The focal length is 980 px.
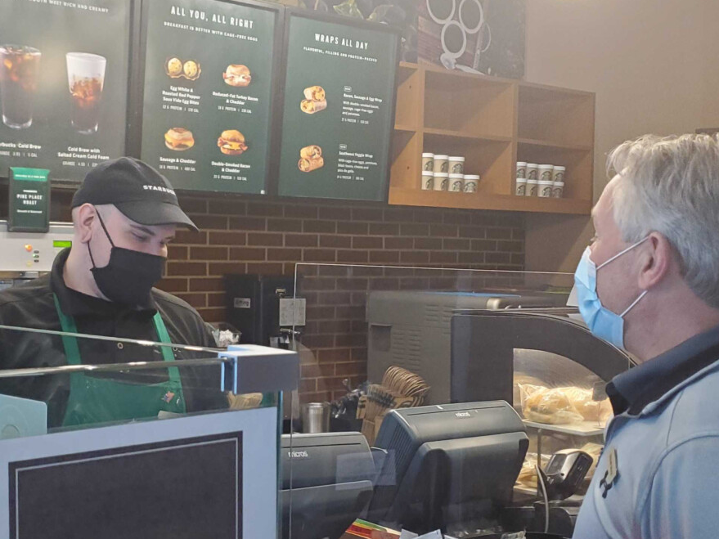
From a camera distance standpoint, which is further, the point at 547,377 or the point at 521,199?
the point at 521,199

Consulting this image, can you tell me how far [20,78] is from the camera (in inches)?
140

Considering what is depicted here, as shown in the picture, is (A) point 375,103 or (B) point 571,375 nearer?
(B) point 571,375

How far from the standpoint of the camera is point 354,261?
16.4 ft

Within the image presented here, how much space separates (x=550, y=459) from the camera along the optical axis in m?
2.15

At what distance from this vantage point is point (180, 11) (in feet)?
13.0

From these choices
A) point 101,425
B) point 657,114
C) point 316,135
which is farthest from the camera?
point 657,114

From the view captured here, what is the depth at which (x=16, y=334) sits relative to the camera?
99 cm

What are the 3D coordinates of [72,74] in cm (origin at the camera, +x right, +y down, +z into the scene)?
(-107, -72, 367)

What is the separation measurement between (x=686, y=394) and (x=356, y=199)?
3.36m

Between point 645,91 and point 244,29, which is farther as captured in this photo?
point 645,91

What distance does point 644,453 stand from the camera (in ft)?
4.05

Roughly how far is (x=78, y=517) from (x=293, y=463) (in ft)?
3.13

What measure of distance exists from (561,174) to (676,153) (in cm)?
421

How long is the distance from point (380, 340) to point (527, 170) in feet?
11.7

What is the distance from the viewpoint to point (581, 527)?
1340 millimetres

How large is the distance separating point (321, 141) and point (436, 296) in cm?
256

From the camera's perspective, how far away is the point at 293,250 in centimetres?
481

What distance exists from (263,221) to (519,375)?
8.96 feet

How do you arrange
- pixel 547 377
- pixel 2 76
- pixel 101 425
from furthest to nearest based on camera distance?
pixel 2 76, pixel 547 377, pixel 101 425

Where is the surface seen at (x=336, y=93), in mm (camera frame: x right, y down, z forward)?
(-104, -792, 4452)

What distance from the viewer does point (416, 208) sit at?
17.4ft

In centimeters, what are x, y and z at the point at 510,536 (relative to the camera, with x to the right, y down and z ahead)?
(30, 53, 194)
